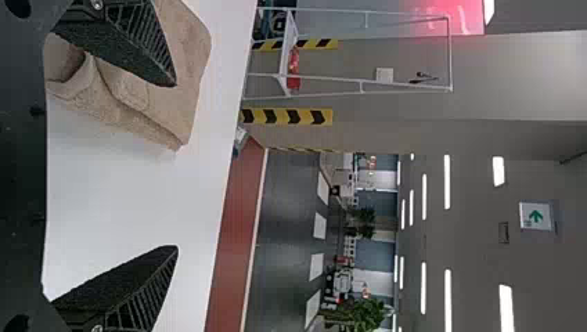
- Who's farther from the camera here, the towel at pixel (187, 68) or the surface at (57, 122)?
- the towel at pixel (187, 68)
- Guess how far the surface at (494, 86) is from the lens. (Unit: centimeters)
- about 205.1 cm
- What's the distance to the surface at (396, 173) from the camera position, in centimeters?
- about 1148.7 cm
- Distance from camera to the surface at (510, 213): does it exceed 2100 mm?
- yes
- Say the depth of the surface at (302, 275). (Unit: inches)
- about 220.3 in
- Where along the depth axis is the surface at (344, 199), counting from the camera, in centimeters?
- about 1077.5 cm
